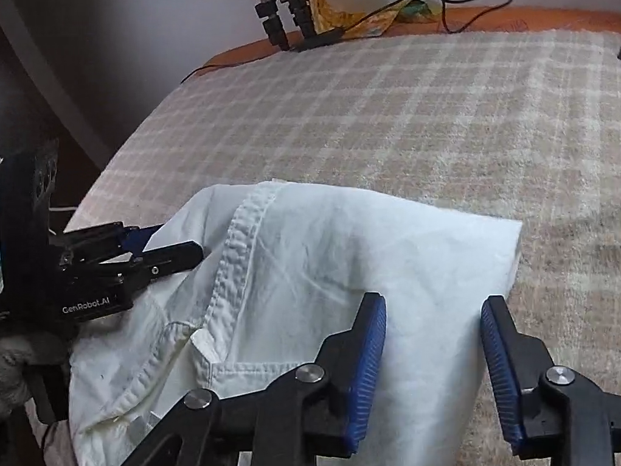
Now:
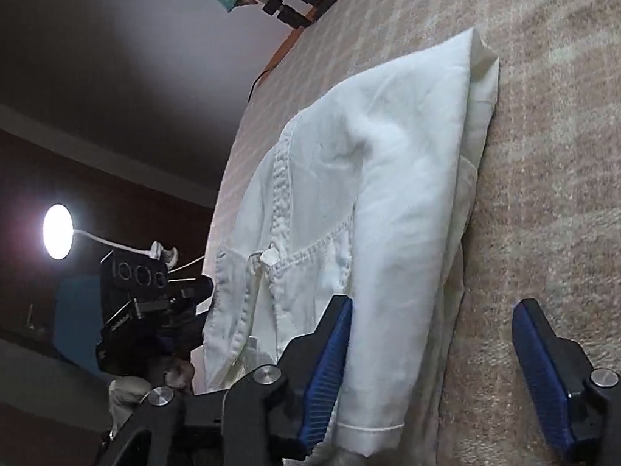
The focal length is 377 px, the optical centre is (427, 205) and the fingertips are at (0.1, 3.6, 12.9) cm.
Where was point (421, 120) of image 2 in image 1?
[452, 307]
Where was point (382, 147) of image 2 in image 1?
[395, 308]
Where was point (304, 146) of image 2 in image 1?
[284, 238]
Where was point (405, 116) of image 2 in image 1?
[431, 286]
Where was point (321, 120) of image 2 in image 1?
[315, 221]
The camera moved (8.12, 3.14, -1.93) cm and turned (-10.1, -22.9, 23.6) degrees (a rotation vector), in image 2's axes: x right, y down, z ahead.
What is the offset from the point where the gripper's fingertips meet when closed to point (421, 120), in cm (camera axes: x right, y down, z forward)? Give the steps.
Same point in image 1: (452, 307)
Lens distortion: small
With the camera's turn undone = (452, 307) rotated by (10.1, 22.9, -23.6) degrees = (640, 195)
Shift in x = 640 - 421 = 219 px
Pixels from centre = 640 - 427 = 213 px
Depth = (focal length * move right - pixels from centre * move ahead) / shift = (377 * 8.12 - 213 * (-1.93)) / 219 = (3061.24 - (-411.09)) / 219 = 3472.33 / 219 = 15.9 cm
Right of the camera = (x - centre x) * depth / focal length = (421 - 427) * 15.9 / 377 = -0.3 cm
Down from the camera = (y - centre y) * depth / focal length = (120 - 205) * 15.9 / 377 = -3.6 cm
From the fingertips = (right, down, depth) - fingertips = (-0.3, -3.6, 15.9) - (0.1, 3.6, 12.9) = (-0.4, -7.2, 3.0) cm
Between the fingers? no
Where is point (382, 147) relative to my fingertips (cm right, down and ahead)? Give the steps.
Same point in image 1: (395, 308)
Lens distortion: small
With the camera's turn undone = (395, 308) rotated by (10.1, 22.9, -23.6) degrees = (577, 217)
Shift in x = 577 - 382 = 195 px
Pixels from centre = 577 - 427 = 150 px
Depth = (focal length * move right - pixels from centre * move ahead) / shift = (377 * 8.12 - 150 * (-1.93)) / 195 = (3061.24 - (-289.5)) / 195 = 3350.74 / 195 = 17.2 cm
Right of the camera = (x - centre x) * depth / focal length = (382 - 427) * 17.2 / 377 = -2.1 cm
Down from the camera = (y - centre y) * depth / focal length = (147 - 205) * 17.2 / 377 = -2.6 cm
From the fingertips = (right, down, depth) - fingertips = (-2.1, -2.6, 17.2) - (0.1, 3.6, 12.9) = (-2.2, -6.2, 4.3) cm
Between the fingers? no
